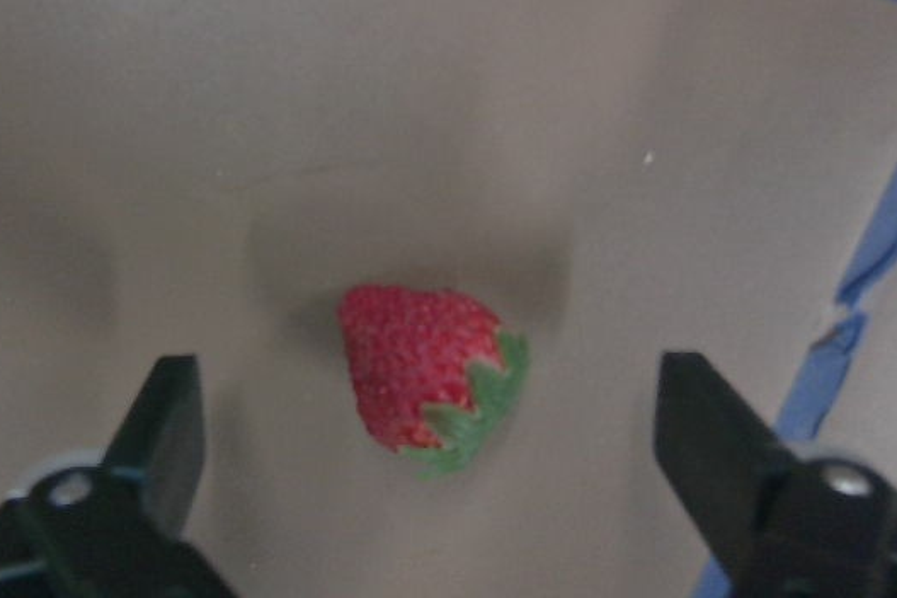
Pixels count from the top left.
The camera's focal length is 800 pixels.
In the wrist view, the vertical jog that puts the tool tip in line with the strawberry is 0.9 centimeters up.
